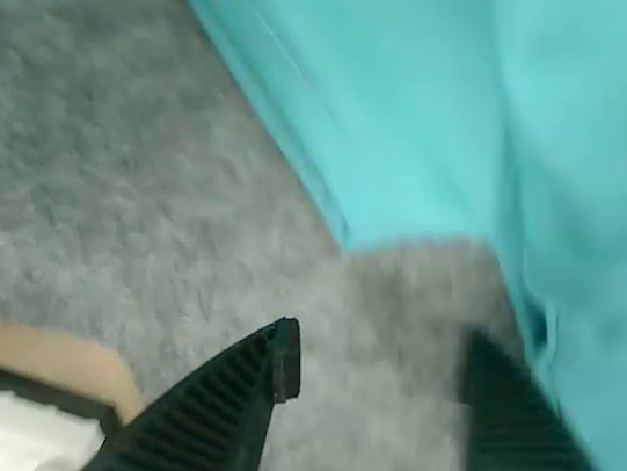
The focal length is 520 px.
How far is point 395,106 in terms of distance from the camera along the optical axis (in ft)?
0.44

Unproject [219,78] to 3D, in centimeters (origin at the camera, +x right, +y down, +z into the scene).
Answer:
(-2.4, -4.0, 13.6)

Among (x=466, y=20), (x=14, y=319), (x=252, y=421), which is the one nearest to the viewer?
(x=252, y=421)

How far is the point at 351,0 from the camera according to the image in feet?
0.41

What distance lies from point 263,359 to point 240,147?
0.06 m

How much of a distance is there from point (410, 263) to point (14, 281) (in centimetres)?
12.3

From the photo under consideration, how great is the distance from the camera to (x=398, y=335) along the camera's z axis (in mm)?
166

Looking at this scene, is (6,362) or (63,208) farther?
(6,362)

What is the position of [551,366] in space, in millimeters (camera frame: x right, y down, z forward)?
(77, 42, 166)

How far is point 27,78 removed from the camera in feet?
0.45

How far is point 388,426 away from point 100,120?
136mm

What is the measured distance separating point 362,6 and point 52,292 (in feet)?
0.41

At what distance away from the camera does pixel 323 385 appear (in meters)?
0.18

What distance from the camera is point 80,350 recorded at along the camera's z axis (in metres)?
0.18

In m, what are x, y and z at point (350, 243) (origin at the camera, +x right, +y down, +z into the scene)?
(0.011, 0.002, 0.153)

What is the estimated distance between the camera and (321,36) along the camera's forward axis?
0.422 ft

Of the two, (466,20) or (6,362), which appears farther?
(6,362)

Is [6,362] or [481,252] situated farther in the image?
[6,362]

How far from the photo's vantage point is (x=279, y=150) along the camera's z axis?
0.467 feet

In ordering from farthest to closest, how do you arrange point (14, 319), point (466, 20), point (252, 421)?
1. point (14, 319)
2. point (466, 20)
3. point (252, 421)

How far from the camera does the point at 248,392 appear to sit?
10.3 centimetres

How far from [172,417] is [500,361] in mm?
68

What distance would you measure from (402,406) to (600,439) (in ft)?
0.23
